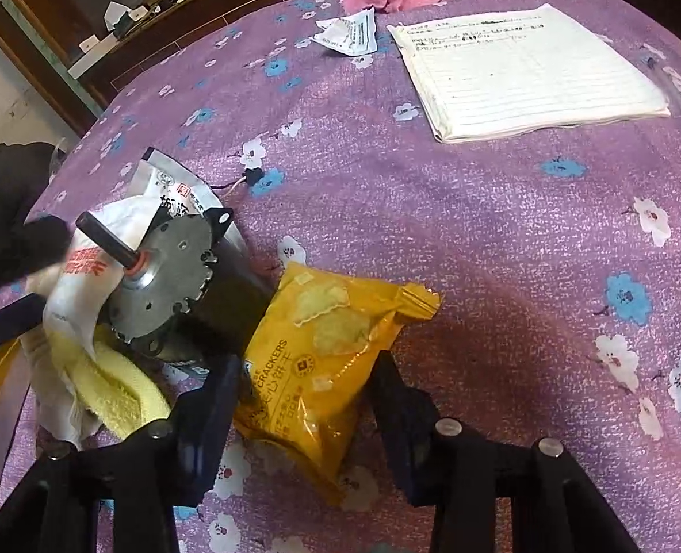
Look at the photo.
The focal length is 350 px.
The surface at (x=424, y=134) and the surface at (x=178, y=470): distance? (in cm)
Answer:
19.3
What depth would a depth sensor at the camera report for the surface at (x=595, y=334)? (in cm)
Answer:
10.5
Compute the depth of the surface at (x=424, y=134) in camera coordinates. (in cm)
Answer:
18.6
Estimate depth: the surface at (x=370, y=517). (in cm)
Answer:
10.1
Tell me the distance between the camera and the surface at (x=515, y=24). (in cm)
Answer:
22.9
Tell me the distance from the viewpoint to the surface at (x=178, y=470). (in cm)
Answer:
6.5
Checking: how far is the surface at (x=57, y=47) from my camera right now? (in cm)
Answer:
85.4
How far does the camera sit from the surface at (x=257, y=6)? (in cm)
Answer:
85.9
